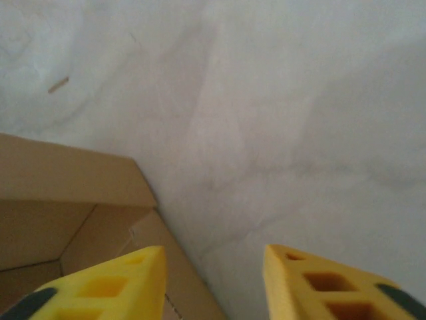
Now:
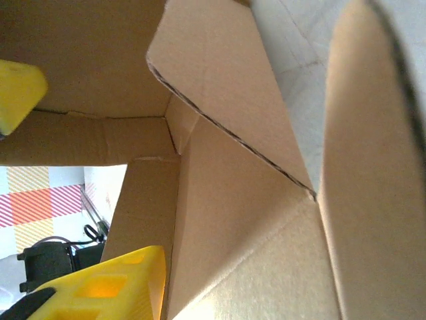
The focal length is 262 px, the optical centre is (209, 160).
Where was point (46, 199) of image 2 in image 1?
out of view
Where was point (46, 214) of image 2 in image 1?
out of view
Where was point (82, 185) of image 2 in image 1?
out of view
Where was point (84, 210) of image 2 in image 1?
out of view
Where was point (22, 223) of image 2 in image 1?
out of view
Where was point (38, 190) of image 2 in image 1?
out of view
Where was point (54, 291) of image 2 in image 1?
on the gripper
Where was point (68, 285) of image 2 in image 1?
on the gripper
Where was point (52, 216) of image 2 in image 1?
out of view
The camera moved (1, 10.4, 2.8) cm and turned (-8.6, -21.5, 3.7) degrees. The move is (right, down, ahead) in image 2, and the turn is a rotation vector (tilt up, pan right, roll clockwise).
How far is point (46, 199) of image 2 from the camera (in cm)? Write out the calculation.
In image 1: out of view, so can't triangulate
Depth ~ 69.7 cm
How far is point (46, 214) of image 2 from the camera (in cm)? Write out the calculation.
In image 1: out of view, so can't triangulate
Depth ~ 70.7 cm
